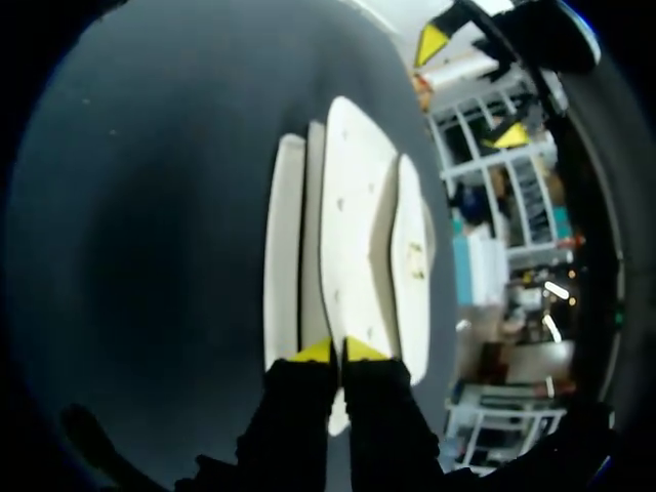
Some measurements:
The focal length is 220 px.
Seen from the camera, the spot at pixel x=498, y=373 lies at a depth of 9.2 ft.
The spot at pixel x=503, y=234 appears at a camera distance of 6.8 ft.
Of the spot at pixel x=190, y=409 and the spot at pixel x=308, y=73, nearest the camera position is the spot at pixel x=190, y=409.
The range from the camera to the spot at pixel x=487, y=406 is 6.3 ft.
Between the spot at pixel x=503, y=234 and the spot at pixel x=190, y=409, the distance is 9.5 ft.
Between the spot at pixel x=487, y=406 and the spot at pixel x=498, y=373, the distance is 4.2 ft.
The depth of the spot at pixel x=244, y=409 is 0.4 ft.
